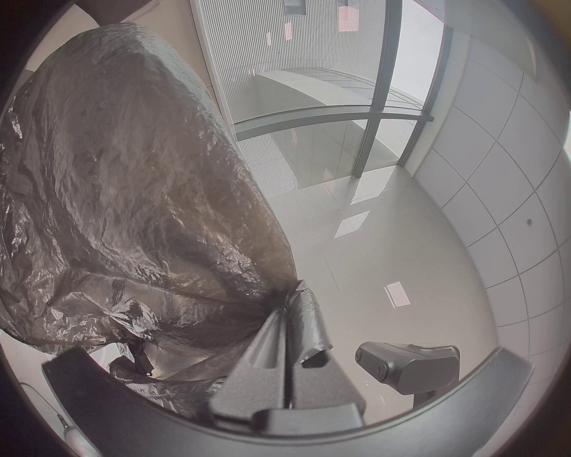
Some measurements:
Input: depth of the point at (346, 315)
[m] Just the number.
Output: 1.062
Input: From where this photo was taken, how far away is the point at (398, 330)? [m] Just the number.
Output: 0.933
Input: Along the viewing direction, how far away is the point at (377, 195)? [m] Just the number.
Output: 1.603
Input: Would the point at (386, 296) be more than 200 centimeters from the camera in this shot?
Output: nope
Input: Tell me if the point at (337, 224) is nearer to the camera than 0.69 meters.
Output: nope
